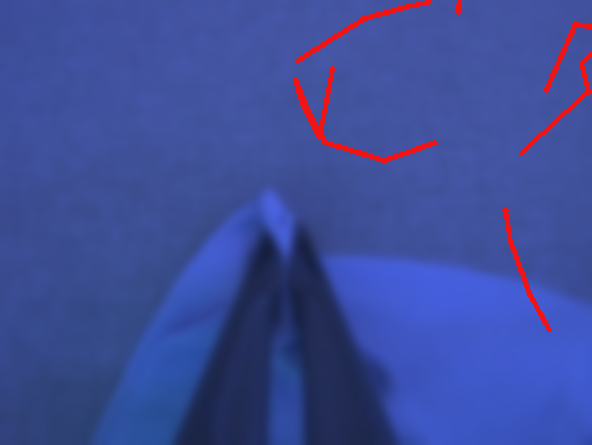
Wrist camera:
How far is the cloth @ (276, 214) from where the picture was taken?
Around 9.6 centimeters.
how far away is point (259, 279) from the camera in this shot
Around 8.1 centimeters.
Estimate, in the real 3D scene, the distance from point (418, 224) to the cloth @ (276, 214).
Straight line: 4.7 centimeters.
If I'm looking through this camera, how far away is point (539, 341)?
It's 9.9 centimeters away.
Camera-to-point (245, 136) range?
Maybe 10.3 centimeters.
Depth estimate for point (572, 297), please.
Its depth is about 10.1 centimeters.
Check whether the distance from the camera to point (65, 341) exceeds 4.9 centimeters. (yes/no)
Yes.
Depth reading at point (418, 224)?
10.1 centimeters.
